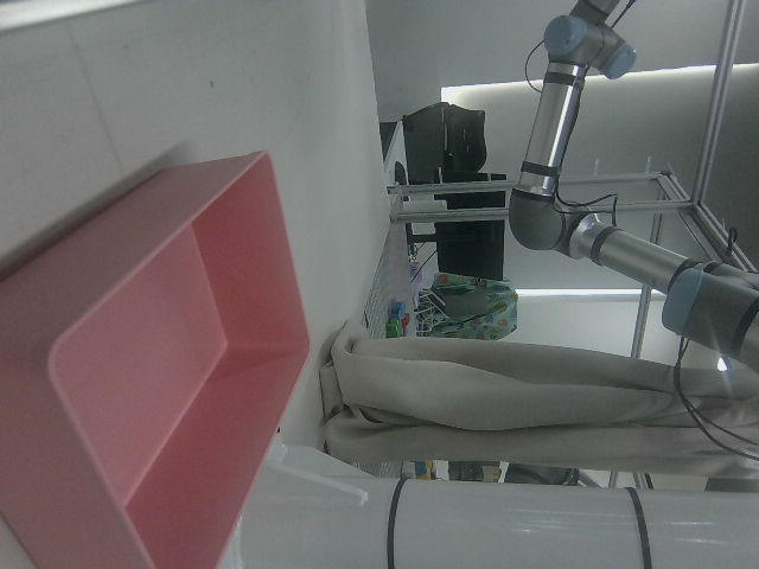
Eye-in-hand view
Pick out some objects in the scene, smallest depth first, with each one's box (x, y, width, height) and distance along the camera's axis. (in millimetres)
- pink plastic box: [0, 153, 308, 416], 499 mm
- beige cloth: [325, 325, 434, 153], 954 mm
- metal frame: [691, 0, 54, 205], 1226 mm
- metal frame: [694, 204, 63, 67], 1484 mm

